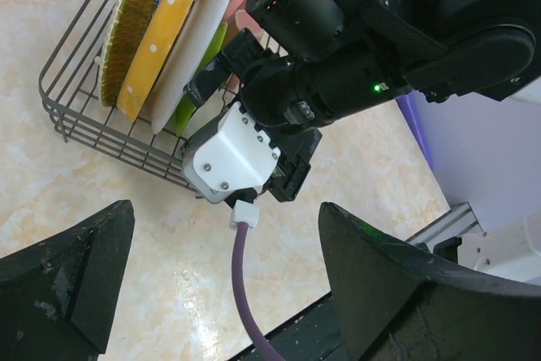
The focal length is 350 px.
[request] The dish rack located at column 75, row 92: nearer than 0.6 m to the end effector's fingertips? True or false?
[reply] true
[request] What is the distance that the fingertips are from the plate located at column 168, row 19?
[reply] I'd put it at 0.219 m.
